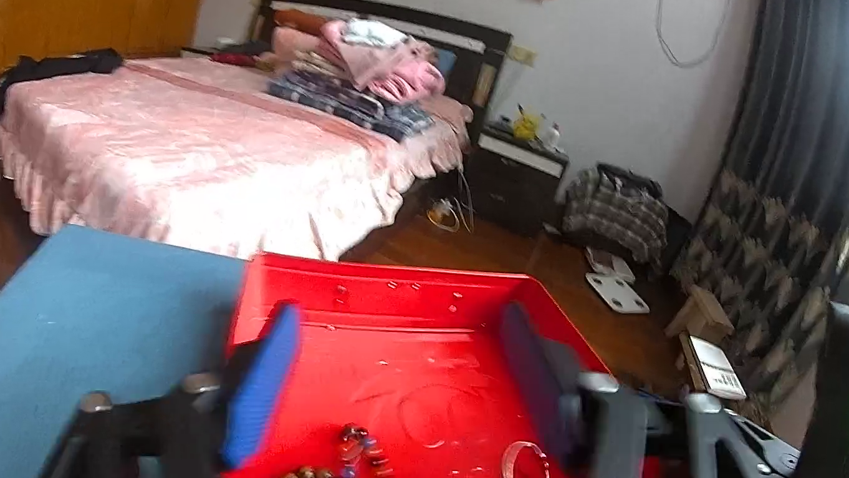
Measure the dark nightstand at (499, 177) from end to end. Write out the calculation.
Real size ≈ 49.1 cm
Opposite edges: (467, 165), (554, 198)
Size in pixels = √((554 - 467)² + (198 - 165)²) = 93 px
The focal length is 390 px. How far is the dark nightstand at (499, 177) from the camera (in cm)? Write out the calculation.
Distance from the camera = focal length × real size / size in pixels = 390 × 49.1 / 93 = 205.9 cm
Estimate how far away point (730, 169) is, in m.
1.475
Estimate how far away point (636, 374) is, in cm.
111.1
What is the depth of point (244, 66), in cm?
207.8
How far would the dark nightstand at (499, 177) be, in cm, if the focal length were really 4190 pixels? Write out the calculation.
Distance from the camera = focal length × real size / size in pixels = 4190 × 49.1 / 93 = 2212.1 cm
